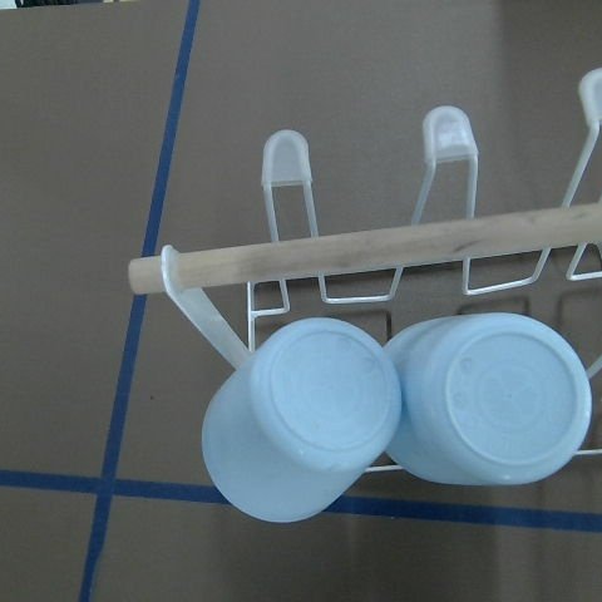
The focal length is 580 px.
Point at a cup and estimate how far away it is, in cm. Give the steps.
Pixel: (306, 414)
Edge pixels: (244, 363), (358, 476)
Size in pixels = sqrt((358 - 244)^2 + (476 - 363)^2) = 161 px
Actual size: about 5.7 cm
Distance from the camera = focal length * actual size / size in pixels = 580 * 5.7 / 161 = 20.5 cm
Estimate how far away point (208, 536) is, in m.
0.345
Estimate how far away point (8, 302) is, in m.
0.420
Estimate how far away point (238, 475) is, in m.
0.238
